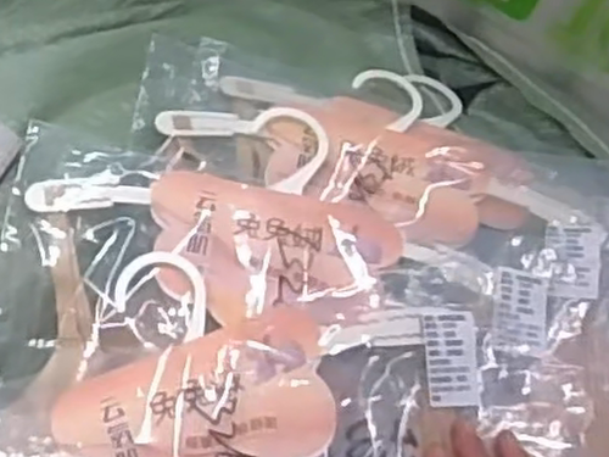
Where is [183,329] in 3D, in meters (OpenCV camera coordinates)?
(-0.067, 0.055, 0.478)

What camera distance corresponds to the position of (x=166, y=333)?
0.478 m

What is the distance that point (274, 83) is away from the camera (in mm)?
597

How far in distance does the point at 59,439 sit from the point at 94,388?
3.1cm

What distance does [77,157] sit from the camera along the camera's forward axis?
0.500 meters

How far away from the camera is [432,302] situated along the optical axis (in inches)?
20.41

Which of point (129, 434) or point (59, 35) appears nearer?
point (129, 434)

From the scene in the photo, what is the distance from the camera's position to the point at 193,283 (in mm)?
484

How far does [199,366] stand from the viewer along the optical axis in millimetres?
469

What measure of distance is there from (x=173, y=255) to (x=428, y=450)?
0.169 metres

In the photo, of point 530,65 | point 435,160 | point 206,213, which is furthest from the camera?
point 530,65

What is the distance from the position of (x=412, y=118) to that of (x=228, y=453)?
26.1 cm

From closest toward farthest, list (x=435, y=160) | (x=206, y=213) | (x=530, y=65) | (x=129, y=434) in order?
1. (x=129, y=434)
2. (x=206, y=213)
3. (x=435, y=160)
4. (x=530, y=65)

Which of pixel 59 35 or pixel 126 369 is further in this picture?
pixel 59 35

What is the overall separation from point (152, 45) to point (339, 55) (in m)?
0.176

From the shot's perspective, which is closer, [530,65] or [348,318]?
[348,318]

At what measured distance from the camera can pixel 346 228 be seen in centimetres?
52.8

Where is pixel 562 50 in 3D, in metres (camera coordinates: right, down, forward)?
(0.206, -0.144, 0.724)

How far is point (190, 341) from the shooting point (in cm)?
47.6

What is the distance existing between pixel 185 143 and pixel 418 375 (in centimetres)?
19.6

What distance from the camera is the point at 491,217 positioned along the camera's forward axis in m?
0.572

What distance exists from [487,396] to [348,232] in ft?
0.388

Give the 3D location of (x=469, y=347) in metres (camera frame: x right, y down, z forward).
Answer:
(0.090, 0.065, 0.503)
